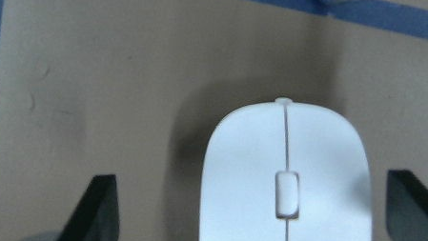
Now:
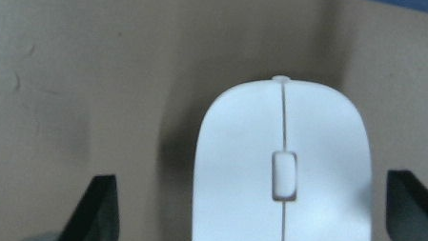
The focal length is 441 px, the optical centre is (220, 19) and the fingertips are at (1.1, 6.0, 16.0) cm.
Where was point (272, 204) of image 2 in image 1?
[275, 222]
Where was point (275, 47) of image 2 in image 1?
[277, 70]
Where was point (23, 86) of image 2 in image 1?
[38, 107]
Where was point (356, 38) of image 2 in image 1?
[355, 62]
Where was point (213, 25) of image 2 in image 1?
[217, 49]
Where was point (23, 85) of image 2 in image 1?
[38, 106]
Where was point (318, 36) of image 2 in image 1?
[318, 60]
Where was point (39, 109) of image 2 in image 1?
[53, 128]
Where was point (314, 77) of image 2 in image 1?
[314, 99]
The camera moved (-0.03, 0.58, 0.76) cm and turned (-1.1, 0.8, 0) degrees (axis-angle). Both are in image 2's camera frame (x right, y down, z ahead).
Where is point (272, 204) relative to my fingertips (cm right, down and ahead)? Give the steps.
Same point in image 1: (275, 222)
Lens distortion: small
With the camera's turn undone = (275, 222) rotated by (1.1, -0.8, 0) degrees = (268, 212)
Disparity in y = 212 - 204 = 8 px, too small to triangulate
Estimated depth ≈ 13.2 cm
Right of the camera = (x - centre x) · depth / focal length = (272 - 220) · 13.2 / 441 = 1.6 cm
Down from the camera = (y - centre y) · depth / focal length = (204 - 19) · 13.2 / 441 = 5.5 cm
From the fingertips = (right, down, depth) - fingertips = (1.6, 5.5, 13.2) - (1.1, 6.0, 16.0) = (0.5, -0.5, -2.8) cm
Between the fingers? maybe
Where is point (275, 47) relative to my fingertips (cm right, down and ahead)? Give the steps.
Same point in image 1: (277, 70)
Lens distortion: small, but the point shifts too little to triangulate reliably
Estimated depth ≈ 14.7 cm
Right of the camera = (x - centre x) · depth / focal length = (275 - 220) · 14.7 / 441 = 1.8 cm
Down from the camera = (y - centre y) · depth / focal length = (47 - 19) · 14.7 / 441 = 0.9 cm
From the fingertips = (right, down, depth) - fingertips = (1.8, 0.9, 14.7) - (1.1, 6.0, 16.0) = (0.7, -5.1, -1.3) cm
Between the fingers? no
